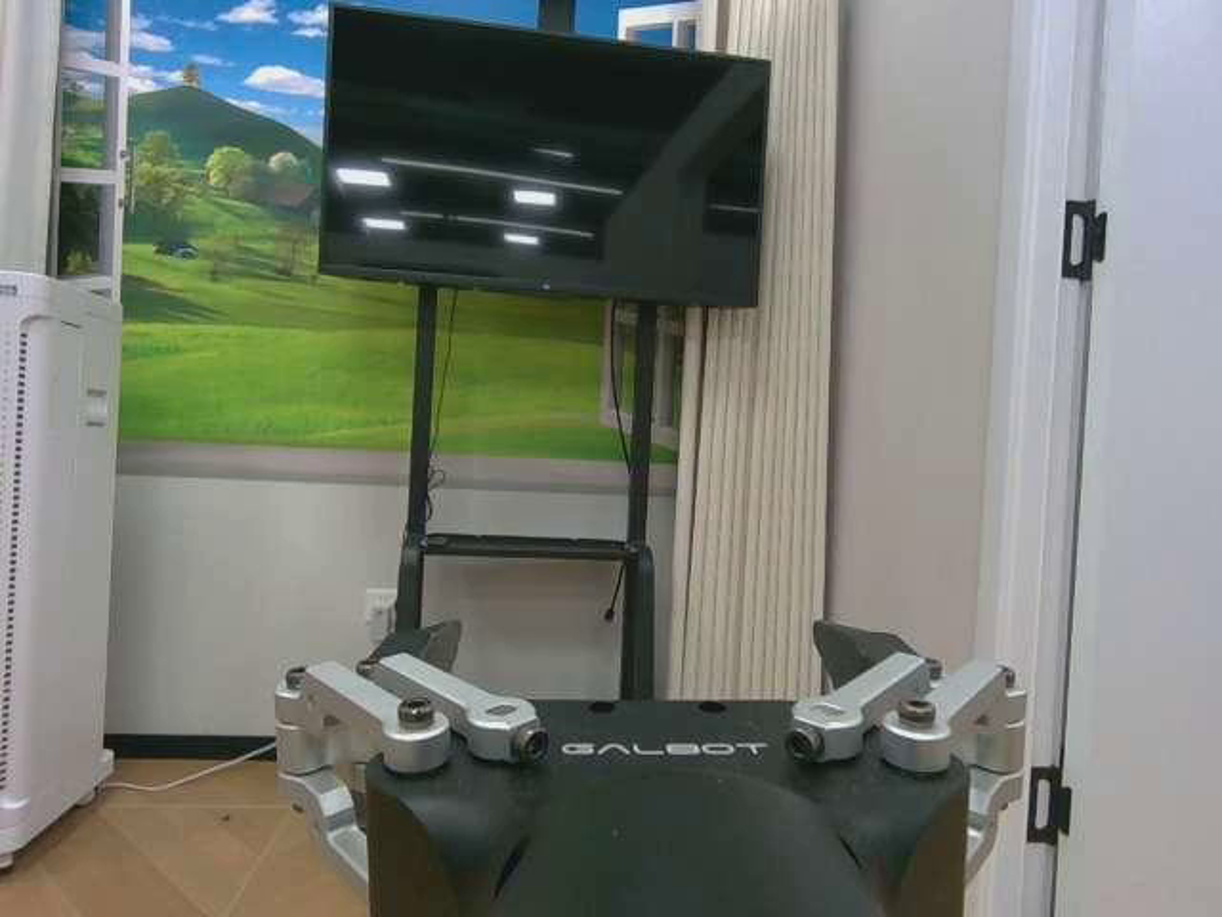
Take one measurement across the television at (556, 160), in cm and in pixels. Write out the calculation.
Physical span ~ 94.0 cm
Opposite edges: (326, 142), (760, 176)
Span in the image = sqrt((760 - 326)**2 + (176 - 142)**2) = 435 px
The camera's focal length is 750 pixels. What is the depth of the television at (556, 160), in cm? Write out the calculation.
Distance from the camera = focal length * physical span / span in the image = 750 * 94.0 / 435 = 162.1 cm
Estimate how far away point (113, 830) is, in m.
1.495
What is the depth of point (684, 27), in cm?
189.3
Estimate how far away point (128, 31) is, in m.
1.755
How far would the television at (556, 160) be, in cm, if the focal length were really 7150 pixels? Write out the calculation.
Distance from the camera = focal length * physical span / span in the image = 7150 * 94.0 / 435 = 1545.1 cm
